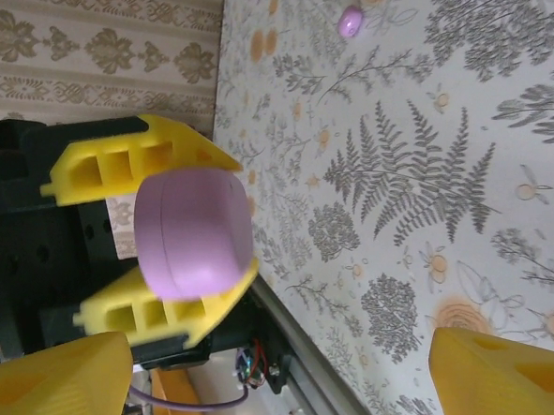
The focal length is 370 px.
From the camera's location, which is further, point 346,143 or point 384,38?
point 346,143

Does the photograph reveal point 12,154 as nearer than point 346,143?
Yes

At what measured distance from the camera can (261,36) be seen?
44.3 centimetres

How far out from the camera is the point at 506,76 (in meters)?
0.186

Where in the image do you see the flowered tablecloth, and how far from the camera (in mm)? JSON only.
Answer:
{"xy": [424, 170], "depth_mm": 235}

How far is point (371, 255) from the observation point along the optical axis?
0.282m

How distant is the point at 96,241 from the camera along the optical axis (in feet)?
0.553

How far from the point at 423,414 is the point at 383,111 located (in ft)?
0.688

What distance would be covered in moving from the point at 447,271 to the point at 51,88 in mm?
616

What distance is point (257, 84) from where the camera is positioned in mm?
457

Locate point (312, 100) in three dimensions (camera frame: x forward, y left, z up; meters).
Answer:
(0.347, -0.034, 0.101)

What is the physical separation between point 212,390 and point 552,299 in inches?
25.27

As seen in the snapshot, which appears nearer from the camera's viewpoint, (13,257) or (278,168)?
(13,257)

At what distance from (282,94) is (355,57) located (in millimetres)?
123

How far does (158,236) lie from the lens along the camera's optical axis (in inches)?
3.82

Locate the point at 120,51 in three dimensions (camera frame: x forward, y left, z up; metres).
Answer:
(0.590, 0.255, 0.255)

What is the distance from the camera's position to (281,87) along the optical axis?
40.1 centimetres

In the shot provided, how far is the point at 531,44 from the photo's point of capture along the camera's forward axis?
17.5 centimetres
